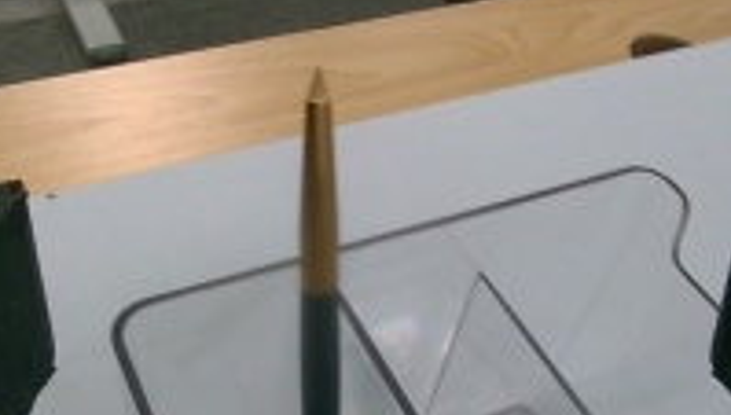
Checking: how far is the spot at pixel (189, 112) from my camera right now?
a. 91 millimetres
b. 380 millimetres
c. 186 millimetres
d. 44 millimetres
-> b
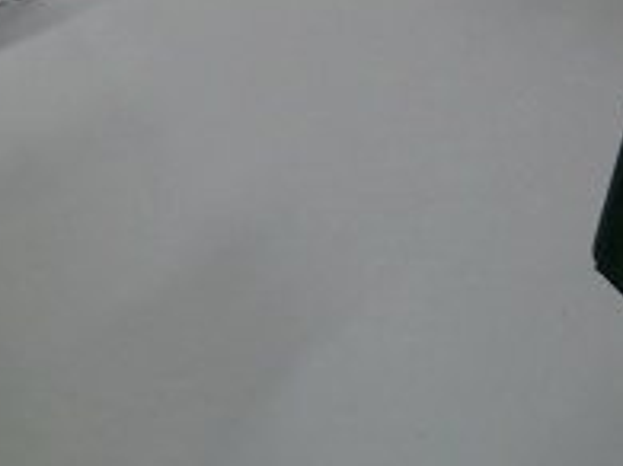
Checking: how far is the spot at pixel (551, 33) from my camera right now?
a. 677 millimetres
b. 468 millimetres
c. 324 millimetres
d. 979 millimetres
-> c
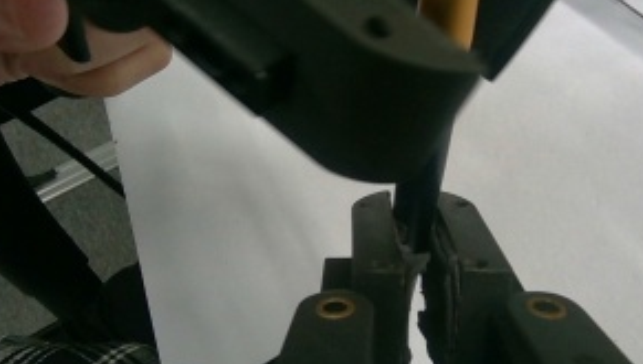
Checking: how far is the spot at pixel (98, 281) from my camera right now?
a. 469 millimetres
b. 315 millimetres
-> a
